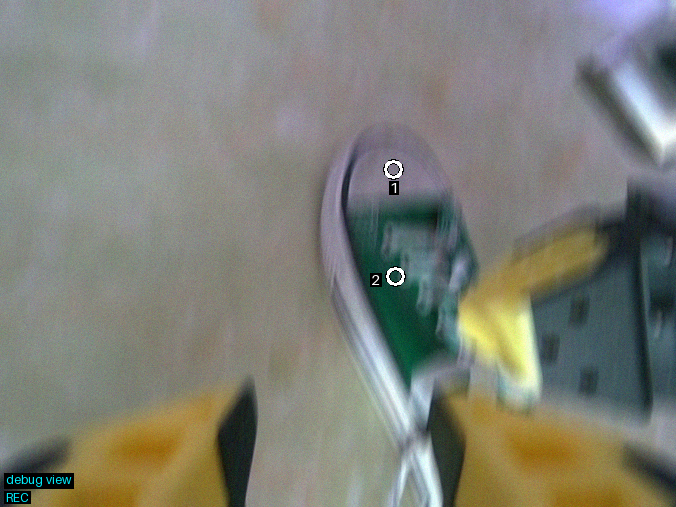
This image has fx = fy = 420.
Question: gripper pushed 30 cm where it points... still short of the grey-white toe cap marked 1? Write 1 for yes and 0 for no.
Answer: 0

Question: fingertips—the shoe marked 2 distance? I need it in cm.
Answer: 13.0

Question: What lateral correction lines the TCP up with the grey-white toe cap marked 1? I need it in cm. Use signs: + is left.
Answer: -2.7

